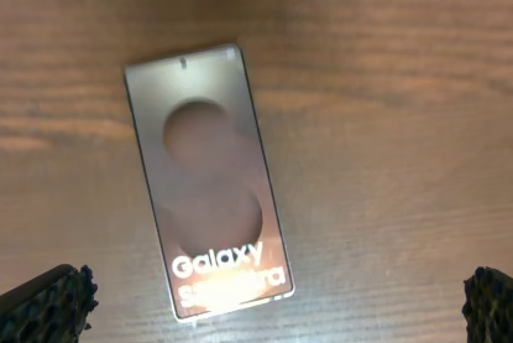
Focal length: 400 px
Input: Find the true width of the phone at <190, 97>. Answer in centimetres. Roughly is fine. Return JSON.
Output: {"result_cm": 7}
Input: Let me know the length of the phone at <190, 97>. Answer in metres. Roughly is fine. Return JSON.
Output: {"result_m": 0.16}
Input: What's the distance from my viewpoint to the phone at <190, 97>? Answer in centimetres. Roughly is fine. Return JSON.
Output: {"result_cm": 25}
